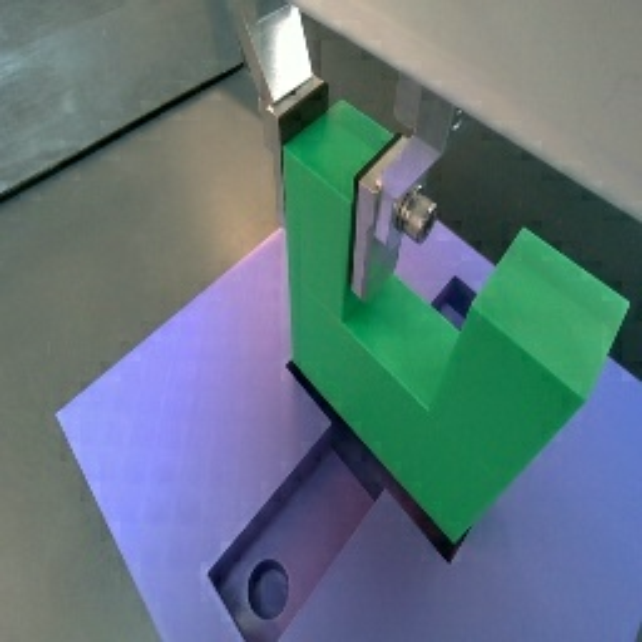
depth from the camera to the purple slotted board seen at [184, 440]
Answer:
7.4 in
